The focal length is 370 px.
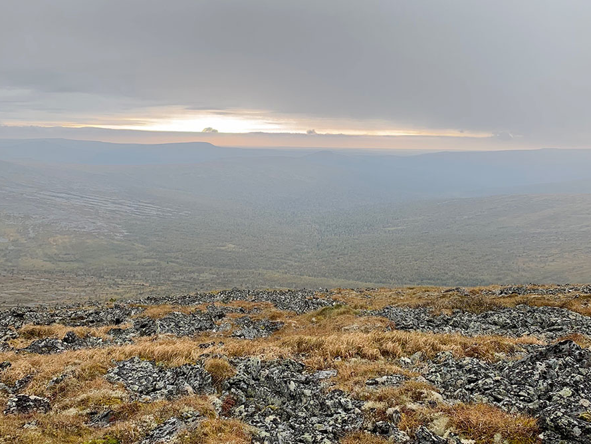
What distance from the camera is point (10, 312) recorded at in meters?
34.4

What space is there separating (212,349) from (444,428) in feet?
34.8

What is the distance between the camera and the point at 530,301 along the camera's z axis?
32759mm

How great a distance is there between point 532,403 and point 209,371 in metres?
10.4

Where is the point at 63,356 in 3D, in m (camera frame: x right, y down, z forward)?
(-10.13, 5.89, 15.95)

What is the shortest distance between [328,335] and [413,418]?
1005cm

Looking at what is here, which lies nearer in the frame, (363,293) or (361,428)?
(361,428)

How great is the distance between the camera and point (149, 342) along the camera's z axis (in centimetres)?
1994

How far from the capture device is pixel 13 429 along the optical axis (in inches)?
367

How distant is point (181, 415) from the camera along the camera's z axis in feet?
34.1

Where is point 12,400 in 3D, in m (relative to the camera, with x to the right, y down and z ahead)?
(-8.50, 5.37, 10.97)

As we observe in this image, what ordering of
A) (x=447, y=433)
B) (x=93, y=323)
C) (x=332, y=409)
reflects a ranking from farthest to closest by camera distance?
(x=93, y=323)
(x=332, y=409)
(x=447, y=433)

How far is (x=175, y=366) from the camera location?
1481 cm

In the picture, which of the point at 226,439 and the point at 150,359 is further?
the point at 150,359

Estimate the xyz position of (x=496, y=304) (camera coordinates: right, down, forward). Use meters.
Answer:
(17.35, 7.16, 31.82)

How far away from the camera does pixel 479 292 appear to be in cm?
4518

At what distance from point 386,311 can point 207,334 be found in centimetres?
1561

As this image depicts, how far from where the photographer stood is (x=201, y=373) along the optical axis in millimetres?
13665

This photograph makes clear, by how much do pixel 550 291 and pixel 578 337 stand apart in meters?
29.2

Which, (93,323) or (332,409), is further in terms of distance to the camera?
(93,323)

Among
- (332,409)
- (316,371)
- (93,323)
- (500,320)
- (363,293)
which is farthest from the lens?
(363,293)

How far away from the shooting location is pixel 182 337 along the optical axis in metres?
23.4

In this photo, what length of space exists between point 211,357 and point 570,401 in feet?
39.3
